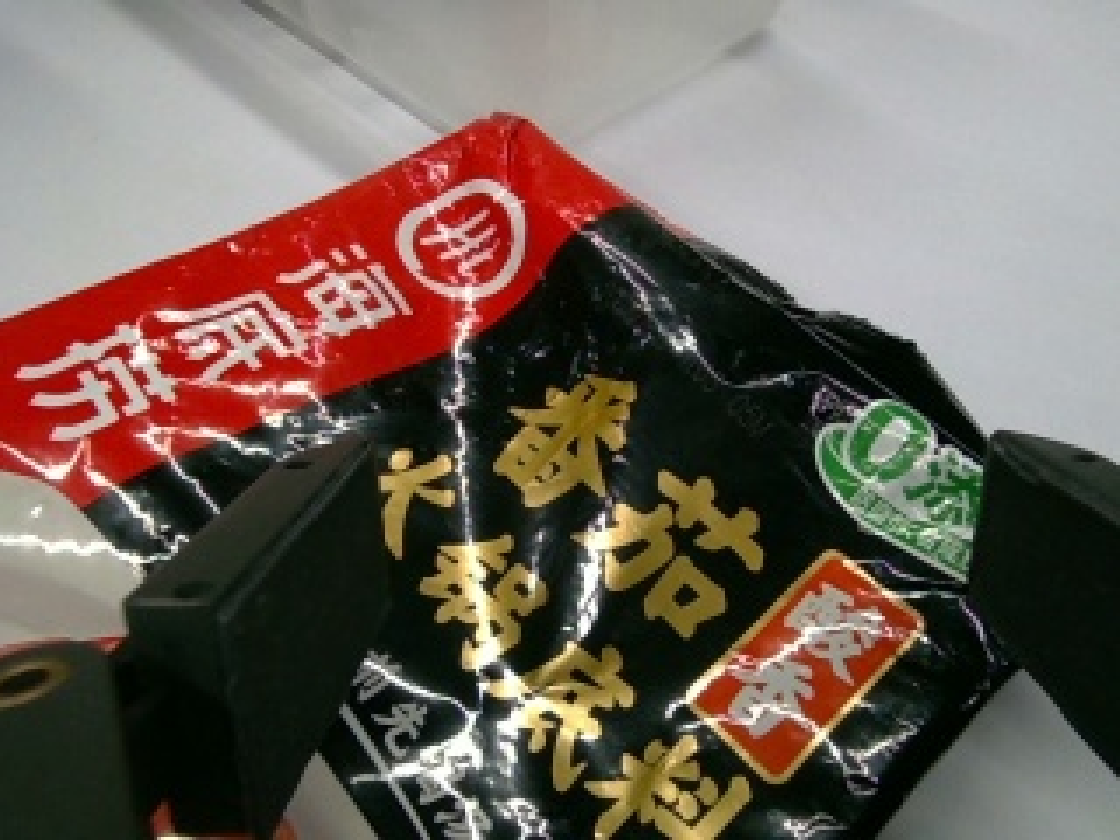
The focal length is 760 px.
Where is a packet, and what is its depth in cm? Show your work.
Pixel: (684, 656)
Edge pixels: (75, 298), (963, 720)
Size in pixels = √((963 - 75)² + (720 - 298)²) = 983 px
Actual size ≈ 14.4 cm
Depth = focal length × actual size / size in pixels = 760 × 14.4 / 983 = 11.1 cm
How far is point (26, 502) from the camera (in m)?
0.100
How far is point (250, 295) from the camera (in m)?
0.127
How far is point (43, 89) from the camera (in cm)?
20.8
